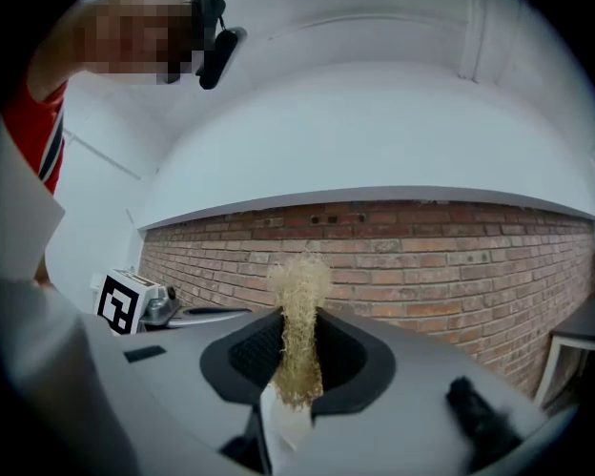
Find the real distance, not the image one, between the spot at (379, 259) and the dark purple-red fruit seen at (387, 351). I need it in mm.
Not in the image.
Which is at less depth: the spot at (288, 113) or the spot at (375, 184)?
The spot at (375, 184).
